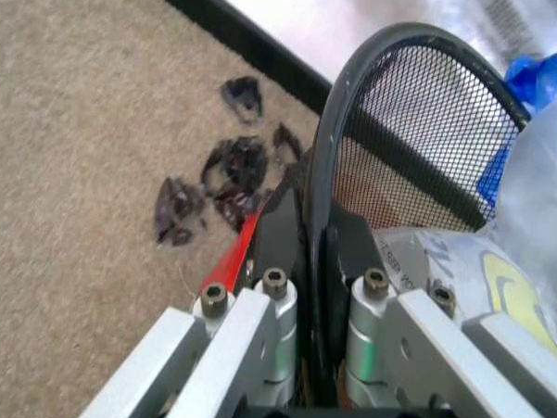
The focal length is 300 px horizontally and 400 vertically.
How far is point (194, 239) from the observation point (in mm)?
346

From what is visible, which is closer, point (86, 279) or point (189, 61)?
point (86, 279)

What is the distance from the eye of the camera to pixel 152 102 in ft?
1.21

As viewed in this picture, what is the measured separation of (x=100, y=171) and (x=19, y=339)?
0.14 m

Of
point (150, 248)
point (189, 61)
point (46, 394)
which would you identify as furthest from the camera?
point (189, 61)

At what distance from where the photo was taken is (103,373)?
10.79 inches

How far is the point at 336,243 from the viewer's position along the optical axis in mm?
104

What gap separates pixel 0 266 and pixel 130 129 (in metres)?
0.15

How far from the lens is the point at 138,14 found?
0.39 m

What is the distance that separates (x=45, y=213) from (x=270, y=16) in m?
0.31

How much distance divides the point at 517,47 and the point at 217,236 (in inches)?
13.56

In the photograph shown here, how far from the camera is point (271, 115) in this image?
44.3 cm

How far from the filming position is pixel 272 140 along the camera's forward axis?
43.2 centimetres

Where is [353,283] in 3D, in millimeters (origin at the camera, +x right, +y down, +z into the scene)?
(23, 17, 91)

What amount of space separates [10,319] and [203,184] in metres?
0.20

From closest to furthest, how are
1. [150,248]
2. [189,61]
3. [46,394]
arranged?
[46,394] → [150,248] → [189,61]

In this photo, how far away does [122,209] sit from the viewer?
0.32 metres

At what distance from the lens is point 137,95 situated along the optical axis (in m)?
0.36

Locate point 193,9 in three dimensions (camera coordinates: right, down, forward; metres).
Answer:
(-0.117, -0.205, 0.412)

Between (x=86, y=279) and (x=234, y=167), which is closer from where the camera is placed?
(x=86, y=279)

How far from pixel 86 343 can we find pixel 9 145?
165 millimetres

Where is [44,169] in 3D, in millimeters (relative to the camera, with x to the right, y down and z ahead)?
(-234, -30, 300)
